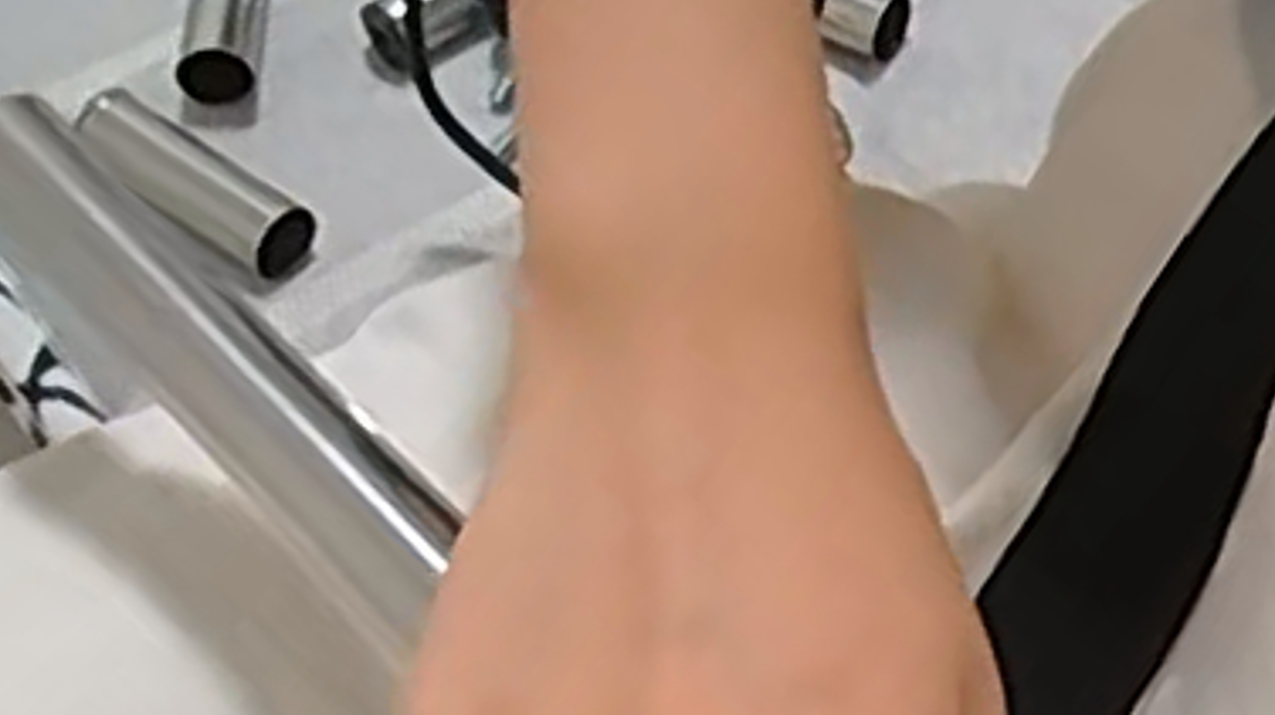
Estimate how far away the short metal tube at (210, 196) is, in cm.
53.9
